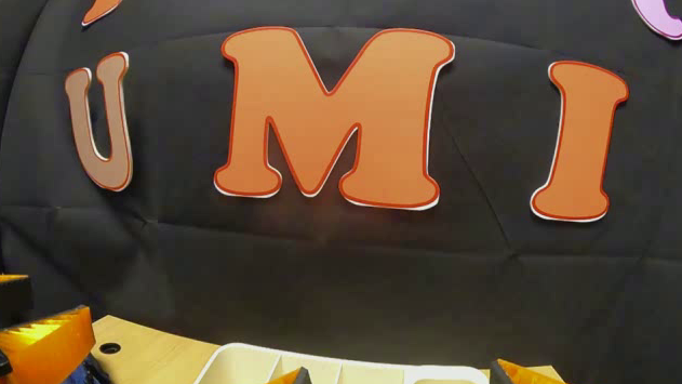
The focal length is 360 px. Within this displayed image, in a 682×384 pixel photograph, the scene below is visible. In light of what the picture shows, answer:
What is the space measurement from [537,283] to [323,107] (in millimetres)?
501

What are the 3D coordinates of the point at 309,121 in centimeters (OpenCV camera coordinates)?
(-5.1, -12.6, 53.3)

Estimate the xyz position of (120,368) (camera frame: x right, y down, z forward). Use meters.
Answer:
(-0.486, 0.396, 0.523)

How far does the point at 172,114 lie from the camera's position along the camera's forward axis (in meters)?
0.57

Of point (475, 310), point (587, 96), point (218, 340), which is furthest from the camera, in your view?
point (218, 340)

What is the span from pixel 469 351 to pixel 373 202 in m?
0.38

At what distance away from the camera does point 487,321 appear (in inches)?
21.53

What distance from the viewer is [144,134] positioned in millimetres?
589

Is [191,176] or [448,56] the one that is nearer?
[448,56]

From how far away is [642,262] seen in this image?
46.3 centimetres

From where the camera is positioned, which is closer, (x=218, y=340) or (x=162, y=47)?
(x=162, y=47)

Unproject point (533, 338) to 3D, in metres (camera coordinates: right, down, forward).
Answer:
(0.371, 0.320, 0.537)

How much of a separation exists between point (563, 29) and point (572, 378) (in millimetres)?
824

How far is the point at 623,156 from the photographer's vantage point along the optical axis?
45.0cm

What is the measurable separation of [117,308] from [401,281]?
735mm

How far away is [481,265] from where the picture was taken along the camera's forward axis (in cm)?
52.9

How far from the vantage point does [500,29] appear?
18.30 inches

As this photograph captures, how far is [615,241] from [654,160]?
19.6 cm

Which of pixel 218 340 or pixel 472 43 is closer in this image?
pixel 472 43

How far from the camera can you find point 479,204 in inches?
20.23

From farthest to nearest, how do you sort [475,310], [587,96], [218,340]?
1. [218,340]
2. [475,310]
3. [587,96]

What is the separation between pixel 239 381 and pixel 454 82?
23.51 inches

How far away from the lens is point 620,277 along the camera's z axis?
47.8 centimetres
